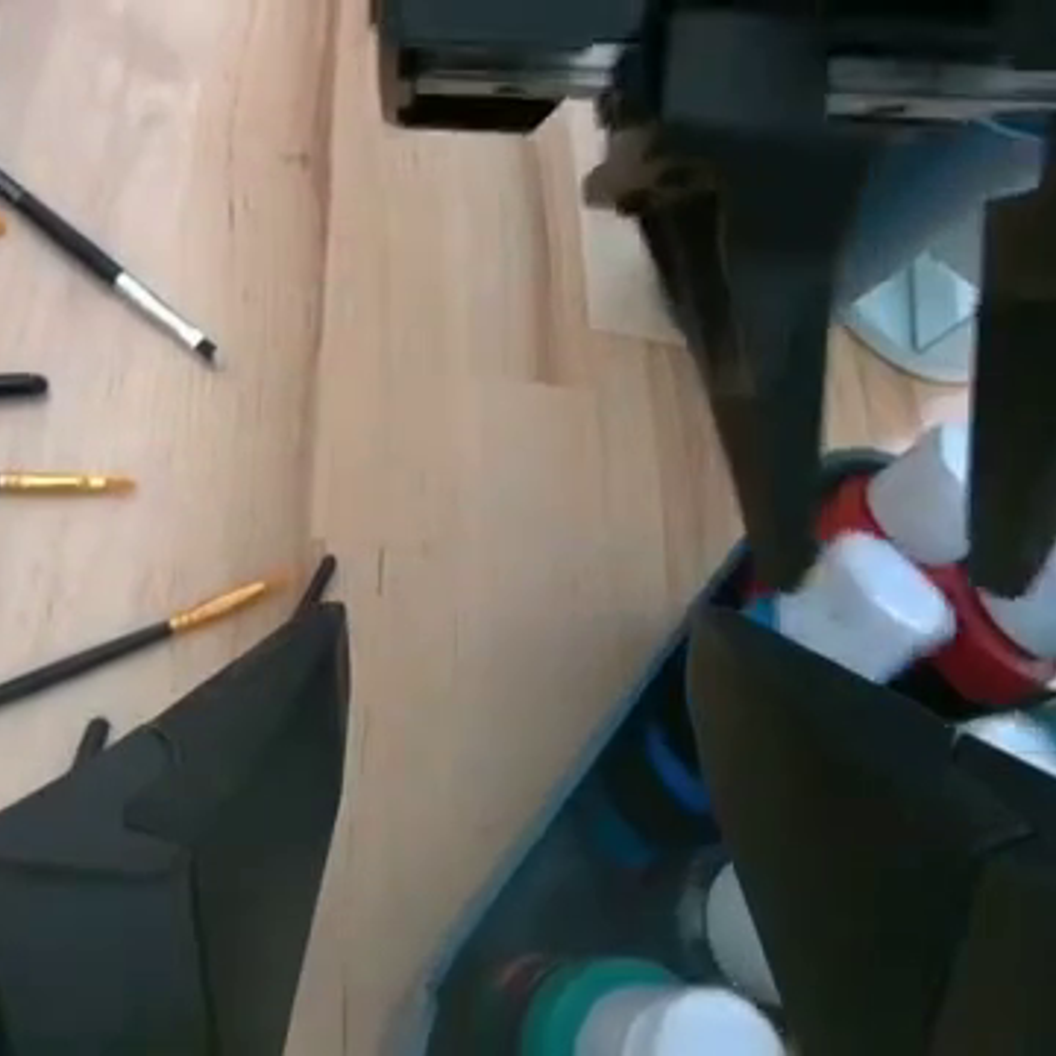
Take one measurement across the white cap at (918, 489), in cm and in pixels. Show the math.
Actual size: about 2.6 cm
Edge pixels: (918, 441), (918, 561)
Size in pixels = 561 - 441 = 120 px
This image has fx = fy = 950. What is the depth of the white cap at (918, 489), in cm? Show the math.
Depth = focal length * actual size / size in pixels = 950 * 2.6 / 120 = 20.6 cm
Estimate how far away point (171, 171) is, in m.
0.303
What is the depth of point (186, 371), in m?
0.276
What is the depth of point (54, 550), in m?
0.245
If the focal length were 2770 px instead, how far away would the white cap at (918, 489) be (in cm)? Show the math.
Depth = focal length * actual size / size in pixels = 2770 * 2.6 / 120 = 60.0 cm
